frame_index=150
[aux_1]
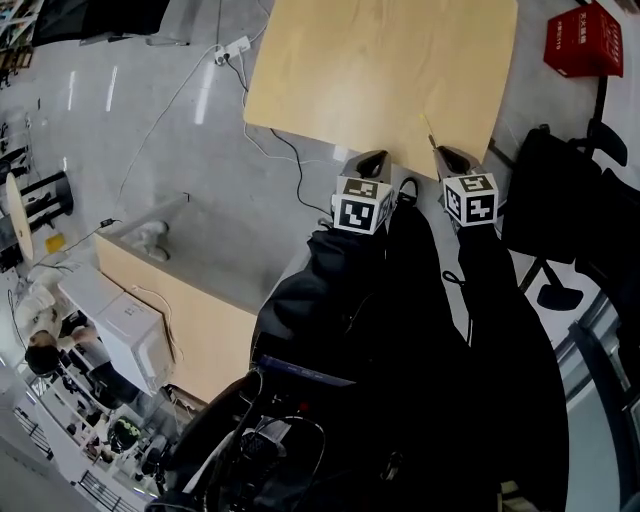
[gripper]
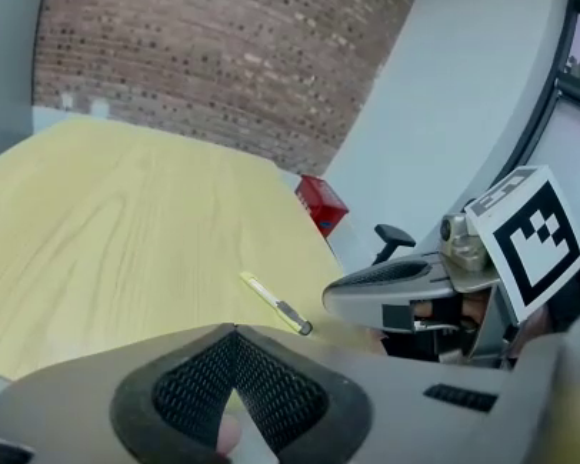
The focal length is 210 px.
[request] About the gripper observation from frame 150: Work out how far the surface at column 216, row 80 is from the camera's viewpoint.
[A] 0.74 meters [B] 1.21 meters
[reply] B
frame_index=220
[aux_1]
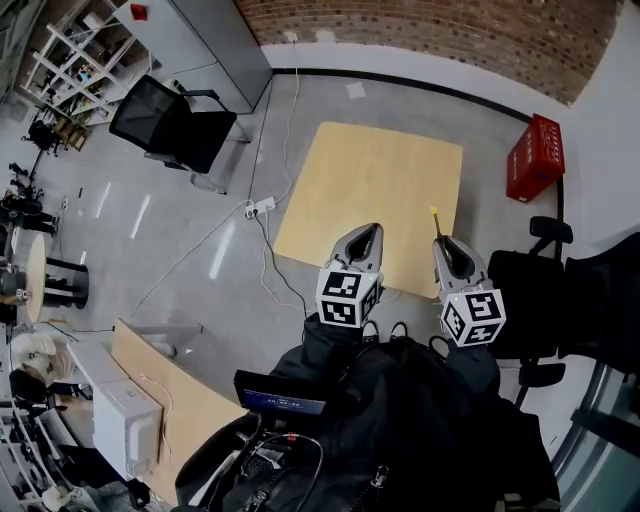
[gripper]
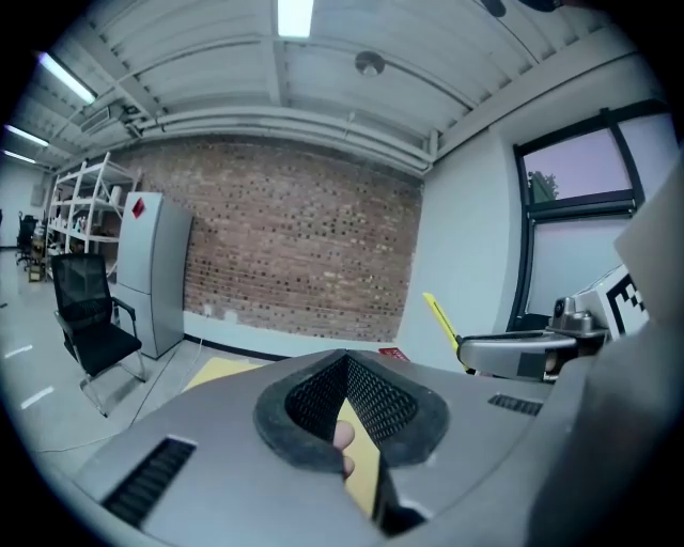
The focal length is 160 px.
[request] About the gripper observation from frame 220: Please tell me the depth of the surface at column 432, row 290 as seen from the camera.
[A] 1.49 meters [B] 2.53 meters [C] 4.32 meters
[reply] A
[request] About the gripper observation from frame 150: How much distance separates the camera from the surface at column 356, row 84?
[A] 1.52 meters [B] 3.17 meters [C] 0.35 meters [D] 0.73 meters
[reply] A
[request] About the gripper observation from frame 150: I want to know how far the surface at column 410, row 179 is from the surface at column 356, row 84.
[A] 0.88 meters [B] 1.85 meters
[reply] A
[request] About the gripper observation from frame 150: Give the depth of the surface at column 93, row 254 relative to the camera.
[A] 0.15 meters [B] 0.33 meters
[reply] A
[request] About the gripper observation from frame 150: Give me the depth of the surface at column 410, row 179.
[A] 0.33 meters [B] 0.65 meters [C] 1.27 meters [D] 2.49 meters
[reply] C
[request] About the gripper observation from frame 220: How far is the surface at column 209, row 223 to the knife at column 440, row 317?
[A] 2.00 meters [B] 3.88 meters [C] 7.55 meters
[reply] A
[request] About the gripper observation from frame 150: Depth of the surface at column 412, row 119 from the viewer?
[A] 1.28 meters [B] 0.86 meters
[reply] A
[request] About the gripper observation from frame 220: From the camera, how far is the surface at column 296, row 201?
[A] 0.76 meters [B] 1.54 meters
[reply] B
